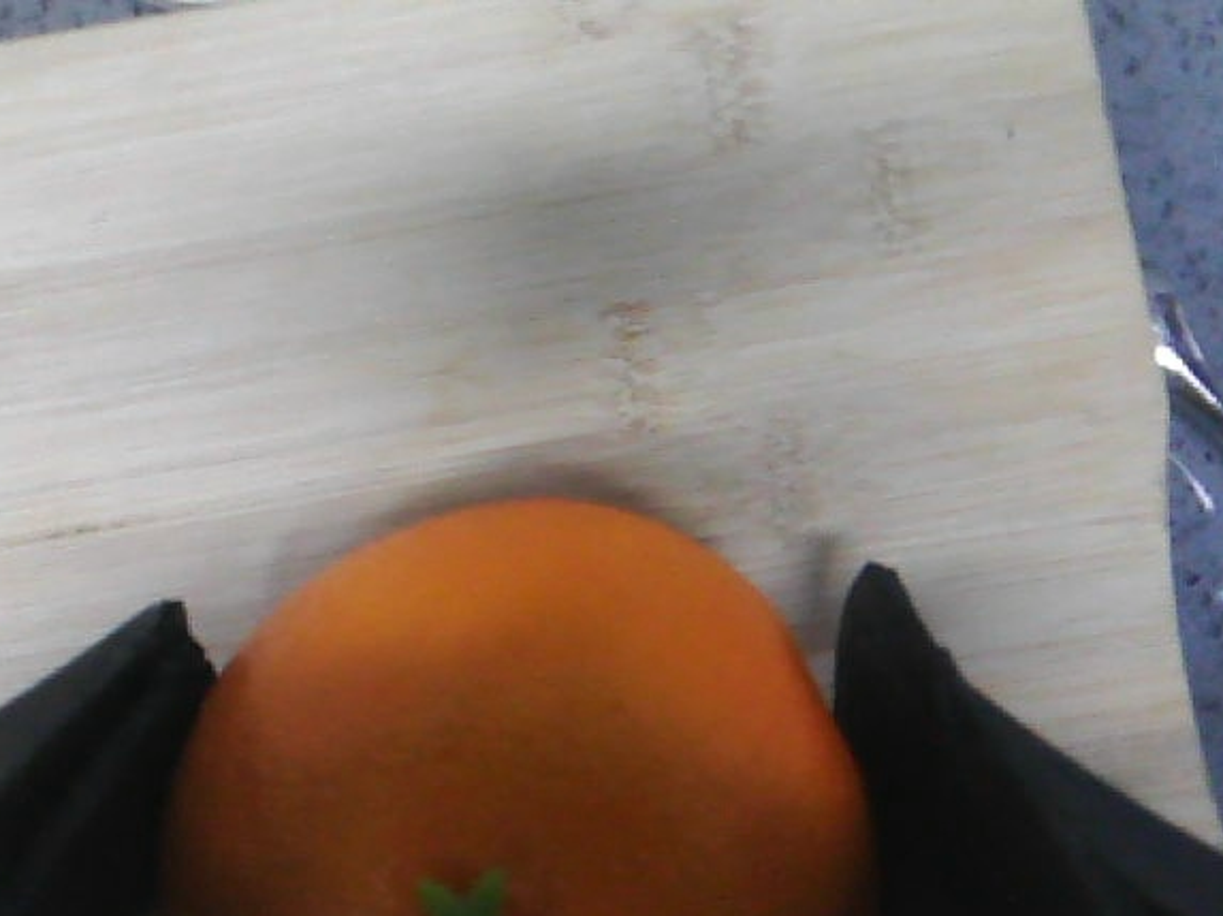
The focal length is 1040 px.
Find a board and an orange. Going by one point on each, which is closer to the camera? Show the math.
Board: at (250, 287), depth ~ 14.7 cm
Orange: at (534, 699), depth ~ 9.1 cm
Compare the depths: 9.1 < 14.7
Closer to the camera: orange
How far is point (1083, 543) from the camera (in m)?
0.141
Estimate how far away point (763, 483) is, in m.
0.143
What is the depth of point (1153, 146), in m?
0.161
